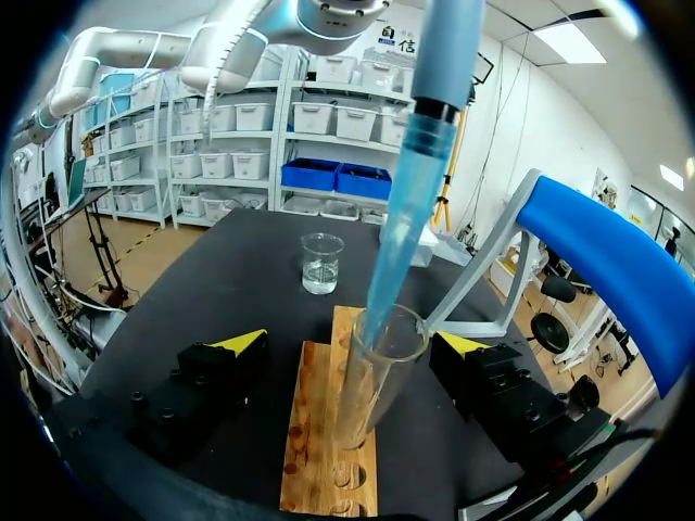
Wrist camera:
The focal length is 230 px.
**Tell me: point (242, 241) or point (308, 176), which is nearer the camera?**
point (242, 241)

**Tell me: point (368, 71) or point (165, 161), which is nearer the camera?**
point (368, 71)

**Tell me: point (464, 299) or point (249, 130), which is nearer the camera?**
point (464, 299)

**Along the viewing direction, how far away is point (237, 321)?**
0.29 meters

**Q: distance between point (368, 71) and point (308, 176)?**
0.94 meters

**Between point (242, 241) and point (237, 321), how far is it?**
0.24 meters

